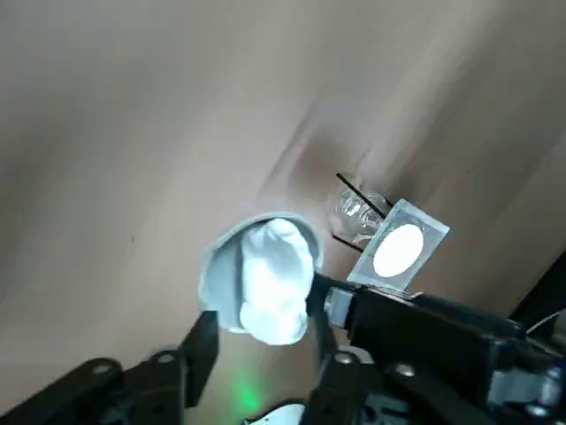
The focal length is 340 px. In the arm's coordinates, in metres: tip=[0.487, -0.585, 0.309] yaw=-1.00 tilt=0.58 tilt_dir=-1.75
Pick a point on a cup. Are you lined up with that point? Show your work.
Cup: at (217, 257)
Going straight down, the gripper lands at: (241, 284)
Error right in the picture ≈ -0.008 m
Error up in the picture ≈ 0.010 m
Picture right, in the arm's axes = (cos(yaw), sin(yaw)) = (cos(-1.00), sin(-1.00)) = (0.540, -0.841)
Picture up, in the arm's axes = (-sin(yaw), cos(yaw)) = (0.841, 0.540)
Move = error right · picture right + error up · picture up = -0.008 · (0.540, -0.841) + 0.010 · (0.841, 0.540) = (0.004, 0.012) m
Target = tip + move = (0.487, -0.585) + (0.004, 0.012) = (0.491, -0.573) m
Distance to move = √(0.004² + 0.012²) = 0.013 m
Lined up (within 0.02 m)? 0.013 < 0.02, so yes
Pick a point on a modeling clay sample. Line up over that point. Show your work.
Modeling clay sample: at (275, 280)
Going straight down, the gripper lands at: (241, 284)
Error right in the picture ≈ 0.015 m
Error up in the picture ≈ 0.006 m
Picture right, in the arm's axes = (cos(yaw), sin(yaw)) = (cos(-1.00), sin(-1.00)) = (0.540, -0.841)
Picture up, in the arm's axes = (-sin(yaw), cos(yaw)) = (0.841, 0.540)
Move = error right · picture right + error up · picture up = 0.015 · (0.540, -0.841) + 0.006 · (0.841, 0.540) = (0.013, -0.009) m
Target = tip + move = (0.487, -0.585) + (0.013, -0.009) = (0.500, -0.594) m
Distance to move = √(0.013² + (-0.009)²) = 0.016 m
Lined up before the move (within 0.02 m)? 0.016 < 0.02, so yes
